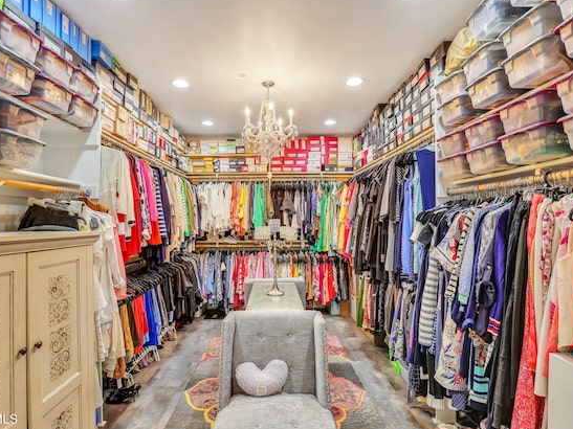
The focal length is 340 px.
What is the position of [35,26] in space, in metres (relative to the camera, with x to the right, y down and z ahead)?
(-1.48, -1.11, 1.94)

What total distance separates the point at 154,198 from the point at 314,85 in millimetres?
1960

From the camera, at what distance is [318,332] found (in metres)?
1.82

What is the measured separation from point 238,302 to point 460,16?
4163mm

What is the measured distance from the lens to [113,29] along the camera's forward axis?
7.95ft

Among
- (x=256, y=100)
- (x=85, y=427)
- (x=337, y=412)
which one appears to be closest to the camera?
(x=85, y=427)

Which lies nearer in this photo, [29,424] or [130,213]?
[29,424]

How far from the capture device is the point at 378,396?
278 centimetres

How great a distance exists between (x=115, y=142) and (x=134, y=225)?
73cm

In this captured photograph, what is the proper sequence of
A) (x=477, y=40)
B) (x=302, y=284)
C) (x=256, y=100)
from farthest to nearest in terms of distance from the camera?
(x=256, y=100)
(x=302, y=284)
(x=477, y=40)

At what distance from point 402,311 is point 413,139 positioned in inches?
56.7

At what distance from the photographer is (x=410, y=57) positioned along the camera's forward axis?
297 cm

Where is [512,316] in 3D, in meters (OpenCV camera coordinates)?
(0.92, 0.42, 1.45)

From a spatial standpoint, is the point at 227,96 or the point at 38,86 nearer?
the point at 38,86

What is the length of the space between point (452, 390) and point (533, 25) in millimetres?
1866

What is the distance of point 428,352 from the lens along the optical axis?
6.81 feet

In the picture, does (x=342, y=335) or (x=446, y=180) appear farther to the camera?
(x=342, y=335)

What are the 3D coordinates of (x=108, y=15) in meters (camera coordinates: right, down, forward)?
(-1.20, -1.35, 2.25)

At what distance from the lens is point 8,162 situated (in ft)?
5.04

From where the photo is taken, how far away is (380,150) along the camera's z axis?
412 centimetres

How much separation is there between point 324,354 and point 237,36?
89.4 inches

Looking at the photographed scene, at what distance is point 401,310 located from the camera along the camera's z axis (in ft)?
9.08

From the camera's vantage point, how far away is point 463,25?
2.51 metres
